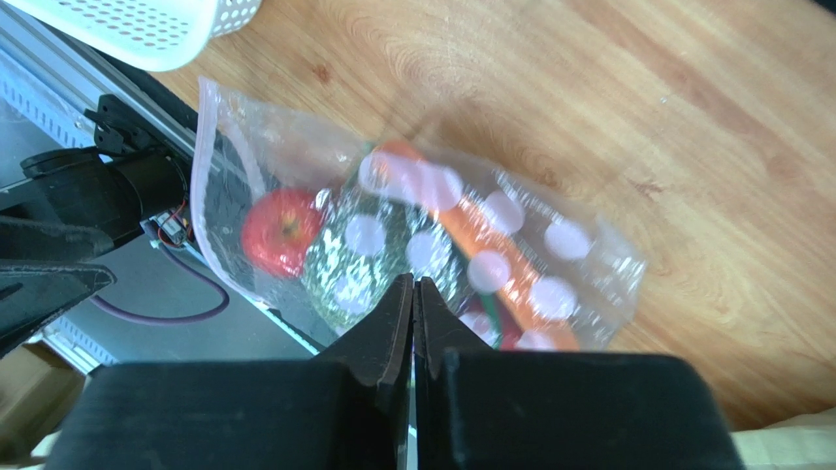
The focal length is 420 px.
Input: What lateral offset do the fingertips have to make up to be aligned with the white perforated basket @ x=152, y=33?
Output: Left by 19.8 cm.
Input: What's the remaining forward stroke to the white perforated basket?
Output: 23.7 cm.
